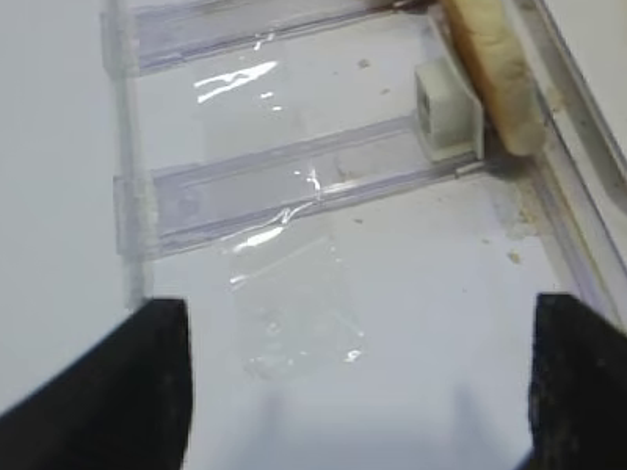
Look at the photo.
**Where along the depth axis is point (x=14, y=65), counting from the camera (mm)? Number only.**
383

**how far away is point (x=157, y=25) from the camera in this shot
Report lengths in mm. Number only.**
384

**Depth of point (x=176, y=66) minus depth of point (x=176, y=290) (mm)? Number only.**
56

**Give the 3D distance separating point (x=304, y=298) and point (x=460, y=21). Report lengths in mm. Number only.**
121

